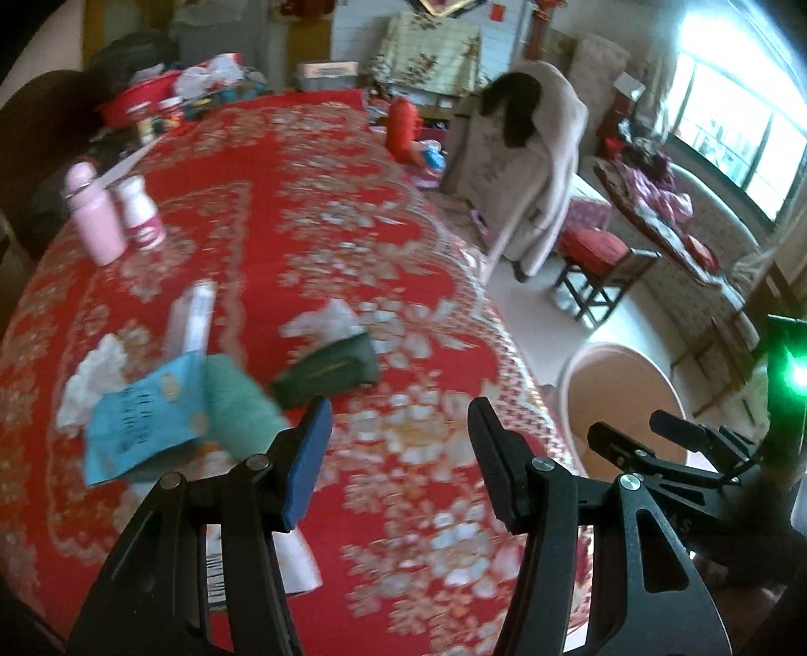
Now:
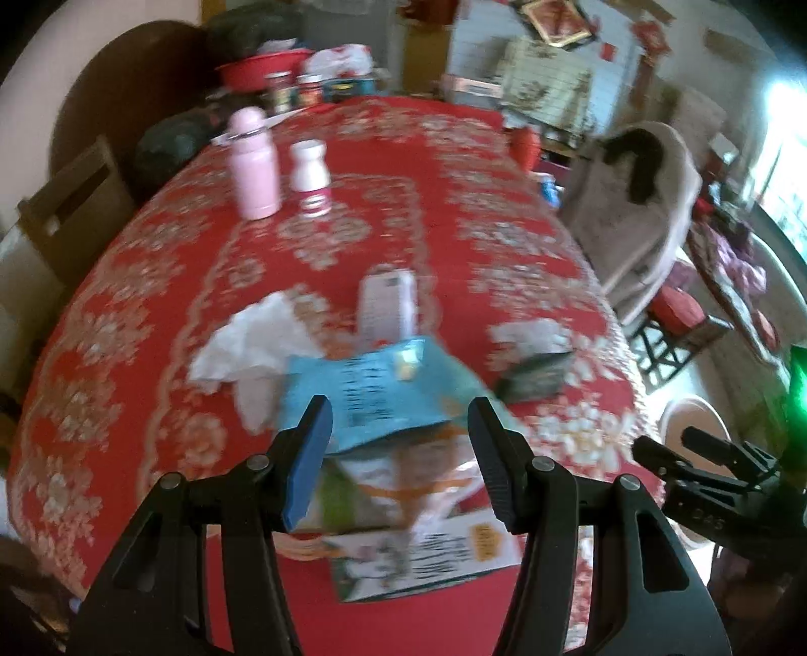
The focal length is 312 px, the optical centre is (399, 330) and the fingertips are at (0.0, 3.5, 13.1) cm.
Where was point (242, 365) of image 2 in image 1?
[83, 409]
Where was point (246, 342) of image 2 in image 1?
[88, 387]
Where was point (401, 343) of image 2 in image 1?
[166, 365]
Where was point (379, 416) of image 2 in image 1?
[140, 441]
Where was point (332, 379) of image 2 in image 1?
[116, 410]
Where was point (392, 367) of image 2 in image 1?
[159, 389]
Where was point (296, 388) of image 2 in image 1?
[96, 424]
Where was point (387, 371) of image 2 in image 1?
[156, 395]
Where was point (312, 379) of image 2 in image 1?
[106, 413]
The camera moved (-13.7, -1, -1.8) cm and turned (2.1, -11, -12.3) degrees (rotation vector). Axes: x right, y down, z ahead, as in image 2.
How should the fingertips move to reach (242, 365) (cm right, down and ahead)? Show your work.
Same point in image 1: (83, 409)
Lens distortion: too large to triangulate
Estimated depth ≈ 24.1 cm
Right of the camera ≈ -13.5 cm
Down from the camera ≈ 3.1 cm
Offset = (right, down, depth) - fingertips = (-13.5, 3.1, 24.1) - (0.0, 3.5, 13.1) = (-13.5, -0.4, 11.0) cm
Would the fingertips close on that exact spot? no
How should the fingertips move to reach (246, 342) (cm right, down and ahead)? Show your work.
Same point in image 1: (88, 387)
Lens distortion: too large to triangulate
Estimated depth ≈ 25.9 cm
Right of the camera ≈ -13.9 cm
Down from the camera ≈ 1.1 cm
Offset = (right, down, depth) - fingertips = (-13.9, 1.1, 25.9) - (0.0, 3.5, 13.1) = (-13.9, -2.4, 12.8) cm
Would the fingertips close on that exact spot? no
